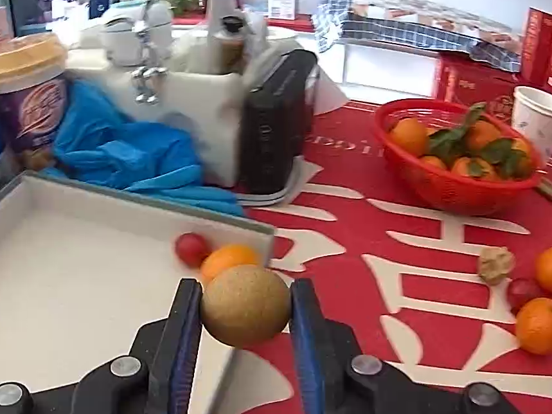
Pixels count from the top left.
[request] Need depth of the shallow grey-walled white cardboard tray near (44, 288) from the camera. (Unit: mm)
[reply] It's 235 millimeters away.
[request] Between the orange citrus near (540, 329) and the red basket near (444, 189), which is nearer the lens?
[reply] The orange citrus, it seems.
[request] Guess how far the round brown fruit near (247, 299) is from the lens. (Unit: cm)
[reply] 10.8 centimeters from the camera.
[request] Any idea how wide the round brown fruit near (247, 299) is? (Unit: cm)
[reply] That'd be about 2.6 centimeters.
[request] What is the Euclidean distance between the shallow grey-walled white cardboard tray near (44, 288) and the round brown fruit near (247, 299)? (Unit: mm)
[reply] Roughly 188 millimeters.
